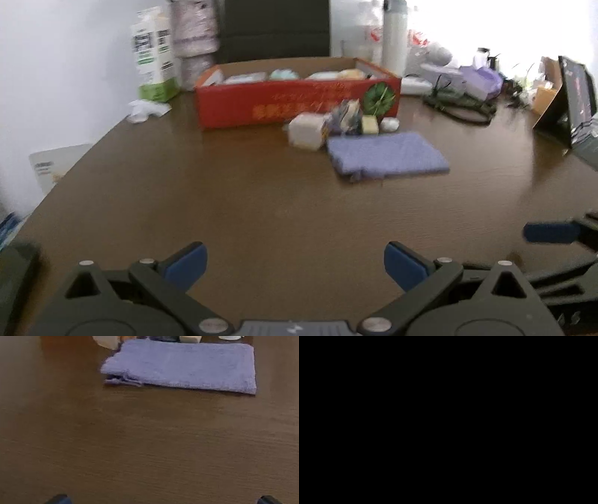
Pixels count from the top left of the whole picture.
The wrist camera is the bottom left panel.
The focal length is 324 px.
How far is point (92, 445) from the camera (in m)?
0.232
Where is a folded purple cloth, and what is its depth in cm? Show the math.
Pixel: (186, 368)
Opposite edges: (107, 357), (255, 369)
Size in the image = sqrt((255 - 107)^2 + (369 - 357)^2) = 148 px
True size: about 14.8 cm
Depth = focal length * true size / size in the image = 324 * 14.8 / 148 = 32.4 cm
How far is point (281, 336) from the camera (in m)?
0.387
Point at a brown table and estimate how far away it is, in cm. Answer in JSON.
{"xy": [251, 440], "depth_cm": 23.0}
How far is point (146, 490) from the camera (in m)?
0.196
